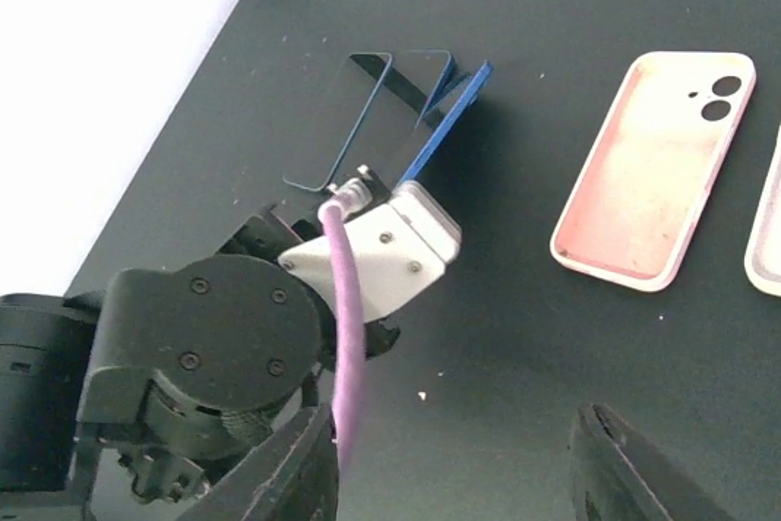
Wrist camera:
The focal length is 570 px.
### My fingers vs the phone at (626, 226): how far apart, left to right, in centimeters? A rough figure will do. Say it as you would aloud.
Right: ten centimetres

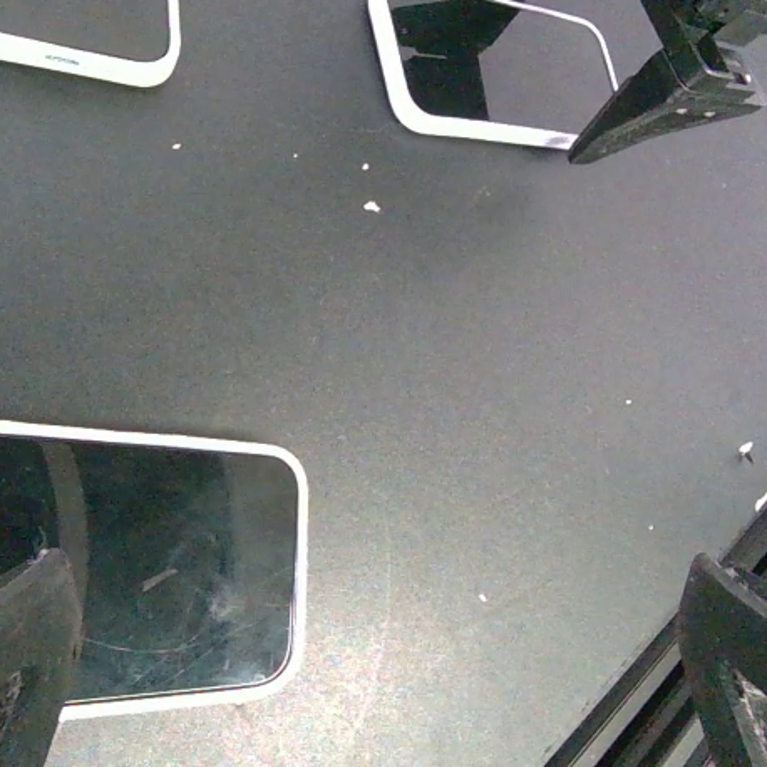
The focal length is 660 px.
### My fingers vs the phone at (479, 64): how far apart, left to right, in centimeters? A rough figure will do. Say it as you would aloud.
Right: five centimetres

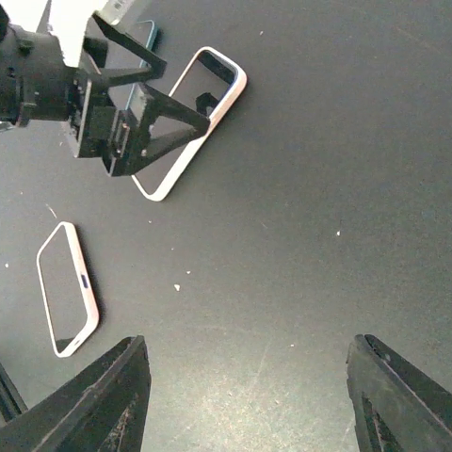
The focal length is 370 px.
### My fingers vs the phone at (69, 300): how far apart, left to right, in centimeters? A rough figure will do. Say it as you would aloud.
Left: twenty centimetres

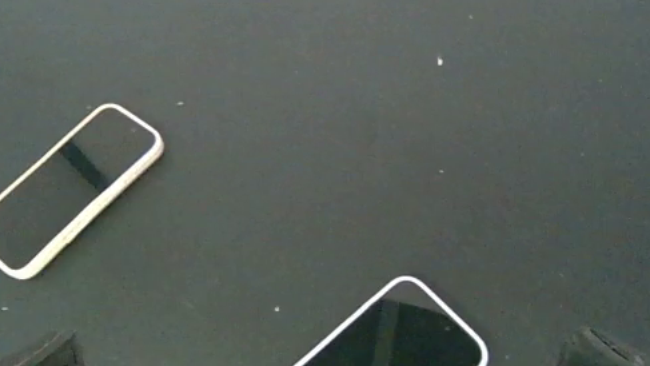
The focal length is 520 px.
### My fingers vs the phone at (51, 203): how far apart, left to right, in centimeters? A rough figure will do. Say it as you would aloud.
Left: twenty-one centimetres

